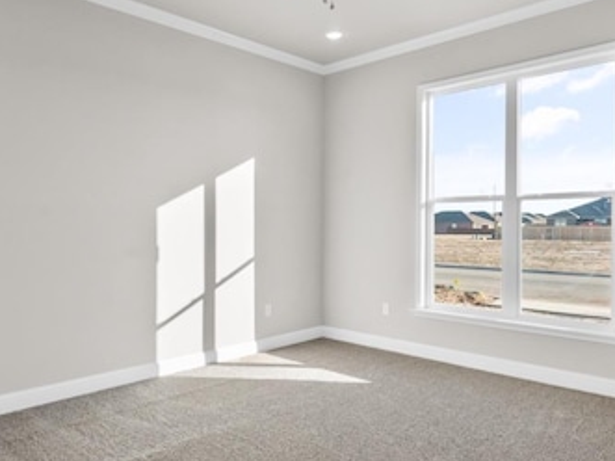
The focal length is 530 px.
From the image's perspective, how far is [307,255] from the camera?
18.2 ft

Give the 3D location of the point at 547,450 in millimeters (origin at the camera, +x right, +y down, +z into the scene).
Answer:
(1291, 1193, 2922)

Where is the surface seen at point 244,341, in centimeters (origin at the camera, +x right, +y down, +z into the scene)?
(-60, 104, 491)

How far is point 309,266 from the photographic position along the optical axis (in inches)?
219

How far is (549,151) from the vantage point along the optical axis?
14.0 ft

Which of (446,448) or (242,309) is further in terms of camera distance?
(242,309)

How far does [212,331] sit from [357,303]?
1576 millimetres

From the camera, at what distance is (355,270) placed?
543 centimetres

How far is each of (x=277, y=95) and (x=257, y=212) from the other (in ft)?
3.91

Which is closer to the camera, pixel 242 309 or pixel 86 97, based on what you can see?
pixel 86 97

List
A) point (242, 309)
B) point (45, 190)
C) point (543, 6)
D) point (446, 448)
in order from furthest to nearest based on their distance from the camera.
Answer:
point (242, 309) > point (543, 6) > point (45, 190) > point (446, 448)

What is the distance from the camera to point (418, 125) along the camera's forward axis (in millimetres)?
4942

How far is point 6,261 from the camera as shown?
3.31m

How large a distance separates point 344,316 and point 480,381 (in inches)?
66.5

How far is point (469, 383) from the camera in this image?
13.5ft

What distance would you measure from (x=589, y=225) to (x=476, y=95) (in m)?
1.46

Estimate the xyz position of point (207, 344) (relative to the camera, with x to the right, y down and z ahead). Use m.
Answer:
(-0.89, 1.00, 4.56)

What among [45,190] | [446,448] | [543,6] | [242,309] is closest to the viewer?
[446,448]

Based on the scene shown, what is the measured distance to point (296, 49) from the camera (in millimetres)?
5132

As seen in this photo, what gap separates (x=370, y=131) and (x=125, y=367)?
10.4 feet

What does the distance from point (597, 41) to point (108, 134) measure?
363 centimetres

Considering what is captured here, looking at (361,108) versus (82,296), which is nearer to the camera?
(82,296)

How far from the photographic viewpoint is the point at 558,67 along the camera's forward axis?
4161mm
